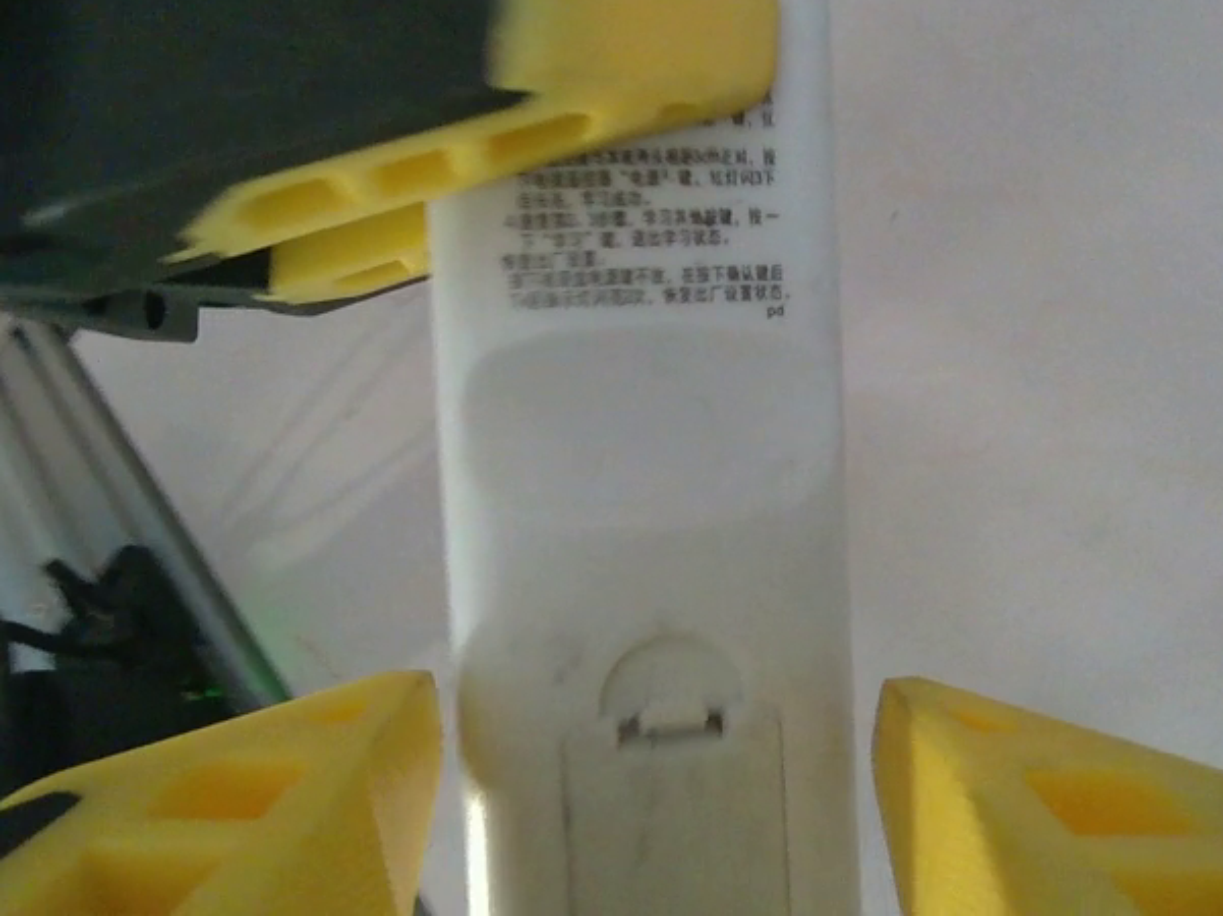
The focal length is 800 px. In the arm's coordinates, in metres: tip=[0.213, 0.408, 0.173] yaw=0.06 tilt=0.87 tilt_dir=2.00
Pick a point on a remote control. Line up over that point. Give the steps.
Remote control: at (642, 446)
Where the gripper would land: (658, 713)
Offset right in the image ~ 0.008 m
Offset up in the image ~ 0.027 m
Image right, in the arm's axes = (cos(yaw), sin(yaw)) = (cos(0.06), sin(0.06)) = (0.998, 0.060)
Image up, in the arm's axes = (-sin(yaw), cos(yaw)) = (-0.060, 0.998)
Move = offset right * image right + offset up * image up = 0.008 * (0.998, 0.060) + 0.027 * (-0.060, 0.998) = (0.006, 0.027) m
Goal = tip + move = (0.213, 0.408) + (0.006, 0.027) = (0.219, 0.435) m
Length of the move = sqrt(0.006**2 + 0.027**2) = 0.028 m
Lined up already (within 0.02 m)? 0.028 >= 0.02, so no
